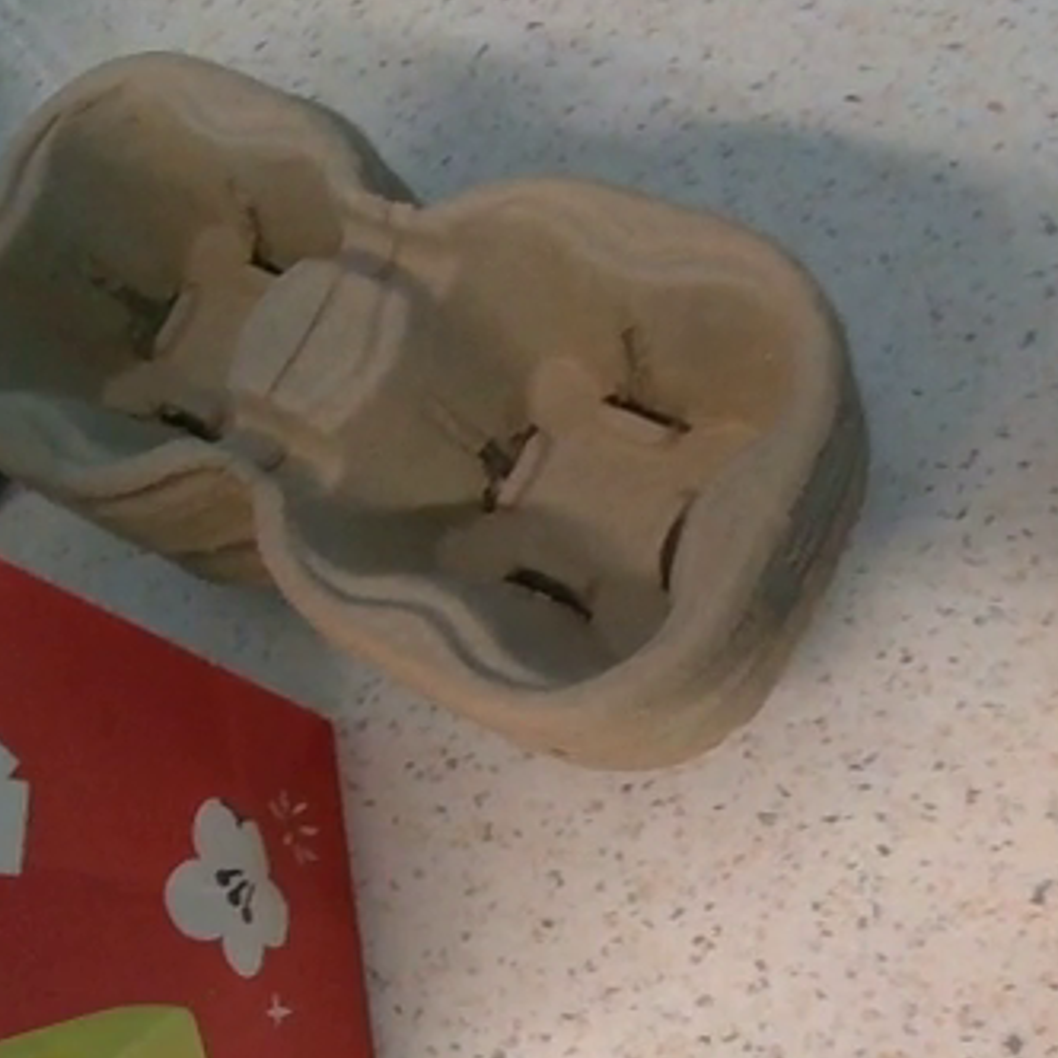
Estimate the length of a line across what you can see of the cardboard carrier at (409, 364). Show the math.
True size: about 9.4 cm
Edges: (290, 603), (501, 181)
Size in the image = sqrt((501 - 290)^2 + (603 - 181)^2) = 472 px
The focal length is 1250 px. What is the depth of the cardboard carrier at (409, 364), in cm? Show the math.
Distance from the camera = focal length * true size / size in the image = 1250 * 9.4 / 472 = 24.9 cm
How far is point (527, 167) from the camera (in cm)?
37.0
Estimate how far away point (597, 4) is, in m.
0.384
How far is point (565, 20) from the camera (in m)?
0.386
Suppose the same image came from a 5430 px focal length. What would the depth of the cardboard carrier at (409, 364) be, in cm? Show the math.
Distance from the camera = focal length * true size / size in the image = 5430 * 9.4 / 472 = 108.1 cm
